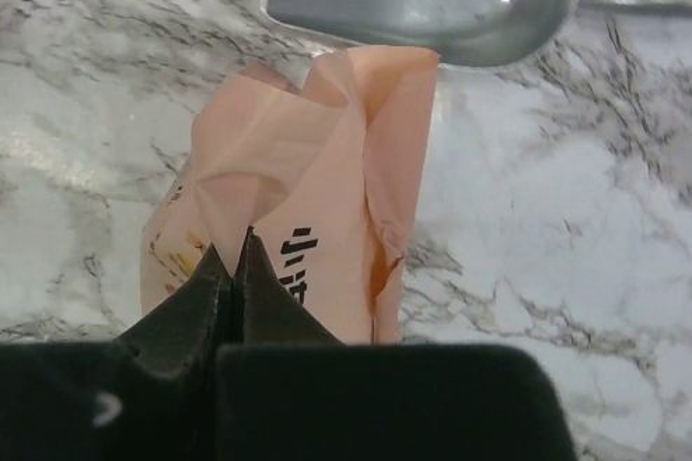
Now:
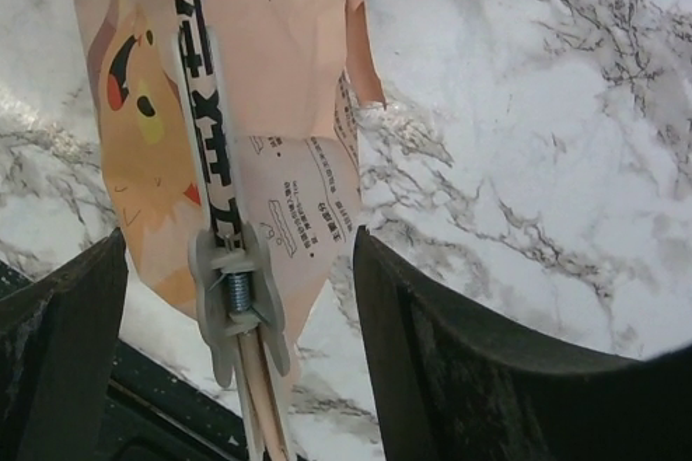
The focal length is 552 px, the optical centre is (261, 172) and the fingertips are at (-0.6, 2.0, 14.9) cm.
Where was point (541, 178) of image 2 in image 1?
[559, 266]
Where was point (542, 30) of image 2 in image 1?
[536, 117]
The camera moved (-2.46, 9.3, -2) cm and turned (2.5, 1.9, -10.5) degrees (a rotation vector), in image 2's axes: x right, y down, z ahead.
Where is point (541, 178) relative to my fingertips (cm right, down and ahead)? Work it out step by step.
In image 1: (559, 266)
Lens distortion: small
With the camera's turn undone = (559, 266) rotated by (-2.5, -1.9, 10.5) degrees = (515, 340)
Parallax in y = 340 - 178 = 162 px
Pixels from centre = 340 - 172 = 168 px
Depth = (focal length * move down - pixels from centre * move ahead) / parallax = (552 * 9.3 - 168 * (-2)) / 162 = (5133.6 - (-336)) / 162 = 5469.6 / 162 = 33.8 cm
Right of the camera: about 17.3 cm
Down from the camera: about 0.4 cm
From the fingertips = (right, down, depth) - fingertips = (17.3, 0.4, 33.8) - (-0.6, 2.0, 14.9) = (17.9, -1.6, 18.9) cm
Between the fingers? no
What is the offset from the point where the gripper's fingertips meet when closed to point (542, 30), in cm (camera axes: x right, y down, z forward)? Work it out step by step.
In image 1: (536, 117)
Lens distortion: small
With the camera's turn undone = (536, 117) rotated by (-2.5, -1.9, 10.5) degrees = (516, 190)
Parallax in y = 190 - 30 = 160 px
Pixels from centre = 190 - 172 = 18 px
Depth = (focal length * move down - pixels from centre * move ahead) / parallax = (552 * 9.3 - 18 * (-2)) / 160 = (5133.6 - (-36)) / 160 = 5169.6 / 160 = 32.3 cm
Right of the camera: about 16.7 cm
Down from the camera: about -8.4 cm
From the fingertips = (right, down, depth) - fingertips = (16.7, -8.4, 32.3) - (-0.6, 2.0, 14.9) = (17.3, -10.4, 17.4) cm
Between the fingers? no
